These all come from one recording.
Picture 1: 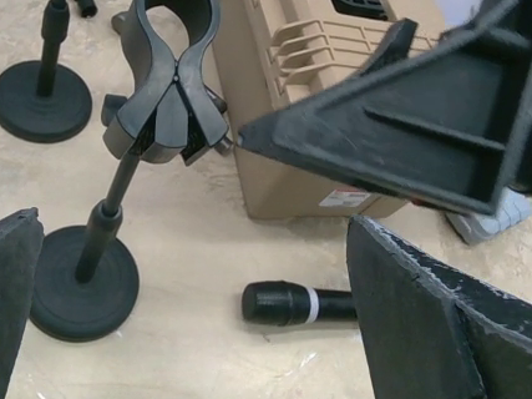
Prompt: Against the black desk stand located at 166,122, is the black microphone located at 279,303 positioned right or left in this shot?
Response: Right.

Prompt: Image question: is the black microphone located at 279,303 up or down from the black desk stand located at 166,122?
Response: Down.

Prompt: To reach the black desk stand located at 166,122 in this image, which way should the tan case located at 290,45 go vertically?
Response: Down.

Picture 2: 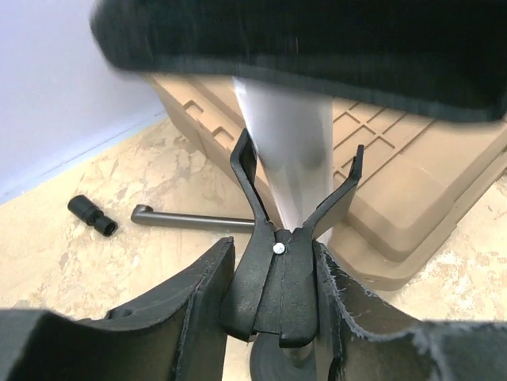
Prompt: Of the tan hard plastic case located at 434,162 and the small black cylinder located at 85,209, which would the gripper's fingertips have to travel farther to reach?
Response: The small black cylinder.

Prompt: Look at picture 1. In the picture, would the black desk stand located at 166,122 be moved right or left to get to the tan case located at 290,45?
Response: Right.

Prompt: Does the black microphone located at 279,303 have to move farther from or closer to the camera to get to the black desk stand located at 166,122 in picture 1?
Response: Closer.

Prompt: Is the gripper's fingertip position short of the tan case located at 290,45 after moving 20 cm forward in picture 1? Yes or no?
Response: Yes.

